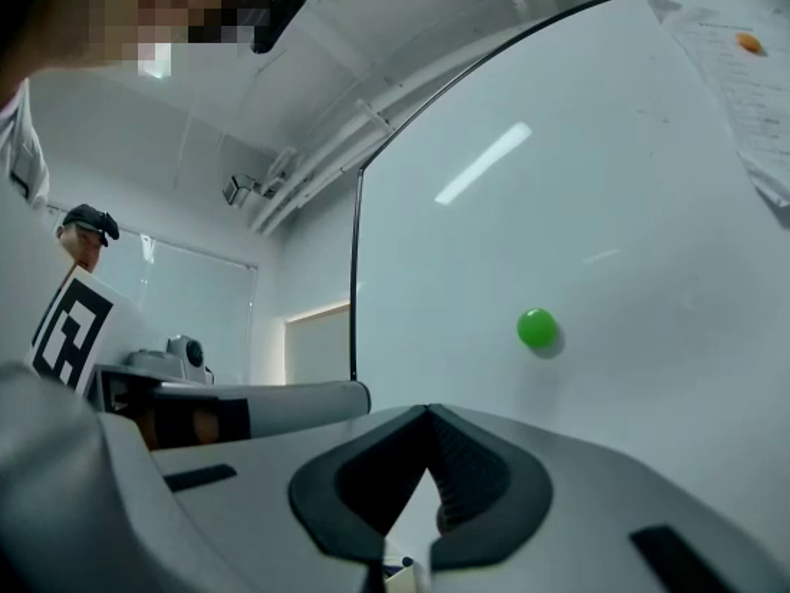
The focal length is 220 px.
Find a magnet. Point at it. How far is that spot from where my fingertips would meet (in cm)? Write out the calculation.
Where the fingertips would meet: at (410, 406), depth ≈ 10.7 cm
Magnet: at (539, 326), depth ≈ 15.1 cm
Ahead = object depth - fingertip depth = 15.1 - 10.7 = 4.4 cm
Right of the fingertips ≈ 9.3 cm
Down from the fingertips ≈ -3.6 cm
Straight-line distance = √(ahead² + right² + down²) = √(4.4² + 9.3² + (-3.6)²) = 10.9 cm
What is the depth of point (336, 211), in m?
1.884
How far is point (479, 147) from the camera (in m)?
0.217
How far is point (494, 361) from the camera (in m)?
0.179
